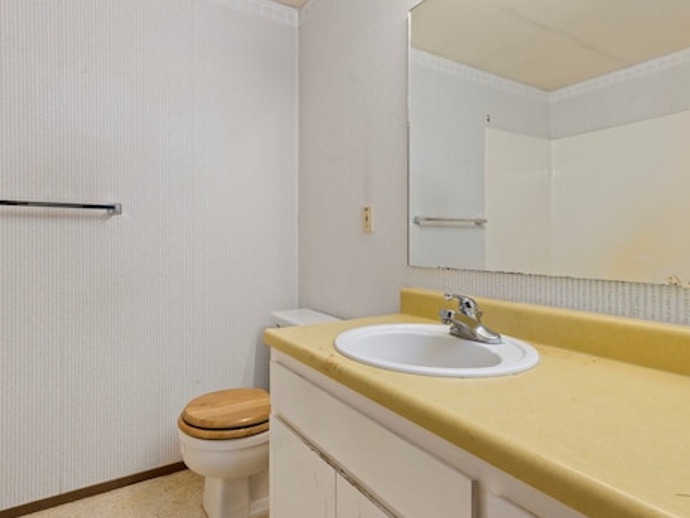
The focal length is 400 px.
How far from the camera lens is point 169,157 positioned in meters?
1.66

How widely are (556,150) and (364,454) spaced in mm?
832

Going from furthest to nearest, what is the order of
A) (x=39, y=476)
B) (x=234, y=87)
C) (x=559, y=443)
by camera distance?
(x=234, y=87) > (x=39, y=476) > (x=559, y=443)

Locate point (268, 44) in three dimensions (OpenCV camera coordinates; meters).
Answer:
(-0.37, -1.04, 1.90)

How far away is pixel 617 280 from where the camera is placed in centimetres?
93

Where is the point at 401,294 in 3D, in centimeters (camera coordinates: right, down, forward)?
(19, 12, 139)

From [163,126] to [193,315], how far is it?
0.82 metres

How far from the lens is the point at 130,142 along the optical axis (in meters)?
1.57

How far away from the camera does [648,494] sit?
0.42 metres

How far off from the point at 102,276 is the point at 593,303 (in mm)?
1624

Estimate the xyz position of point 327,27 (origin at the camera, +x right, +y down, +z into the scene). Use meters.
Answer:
(-0.08, -1.03, 1.77)

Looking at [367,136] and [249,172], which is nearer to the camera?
[367,136]

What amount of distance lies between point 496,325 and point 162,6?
1780mm

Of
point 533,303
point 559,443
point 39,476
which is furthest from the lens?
point 39,476

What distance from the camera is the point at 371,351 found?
105cm

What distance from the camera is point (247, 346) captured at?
189 centimetres

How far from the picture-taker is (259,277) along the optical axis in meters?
1.92

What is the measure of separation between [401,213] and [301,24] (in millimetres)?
1210

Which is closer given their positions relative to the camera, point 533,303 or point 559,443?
point 559,443

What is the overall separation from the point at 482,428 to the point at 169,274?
1.47 meters

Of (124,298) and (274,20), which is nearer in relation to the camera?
(124,298)

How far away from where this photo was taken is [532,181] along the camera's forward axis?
1.08 m

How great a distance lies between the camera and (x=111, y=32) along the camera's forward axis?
1513 millimetres
